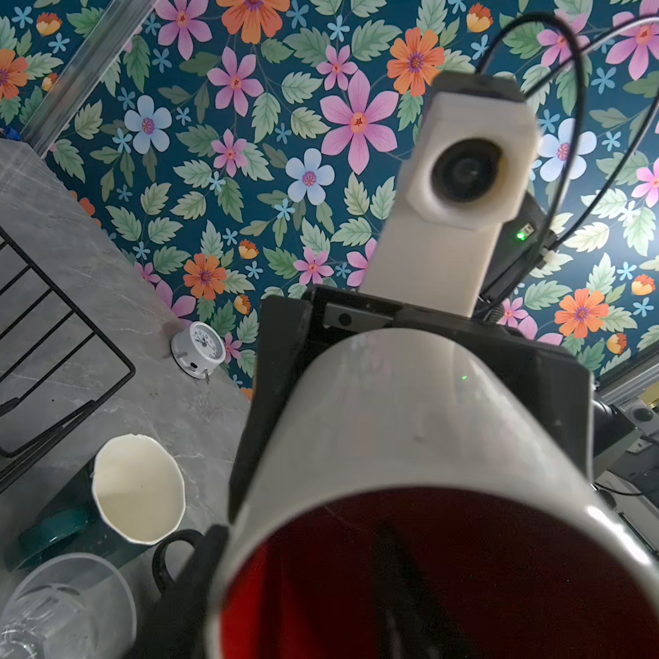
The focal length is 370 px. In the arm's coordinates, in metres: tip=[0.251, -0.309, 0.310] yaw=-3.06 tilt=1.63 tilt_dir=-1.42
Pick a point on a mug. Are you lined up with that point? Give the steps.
Mug: at (117, 509)
Spot straight below the gripper: below the image
Offset right in the image ≈ 0.003 m
Offset up in the image ≈ 0.137 m
Image right, in the arm's axes = (cos(yaw), sin(yaw)) = (cos(-3.06), sin(-3.06)) = (-0.997, -0.082)
Image up, in the arm's axes = (-sin(yaw), cos(yaw)) = (0.082, -0.997)
Move = offset right × image right + offset up × image up = 0.003 × (-0.997, -0.082) + 0.137 × (0.082, -0.997) = (0.008, -0.137) m
New position = tip + move = (0.251, -0.309) + (0.008, -0.137) = (0.259, -0.446) m
Distance to move = √(0.008² + (-0.137)²) = 0.137 m
Lined up (within 0.02 m)? 0.137 ≥ 0.02, so no
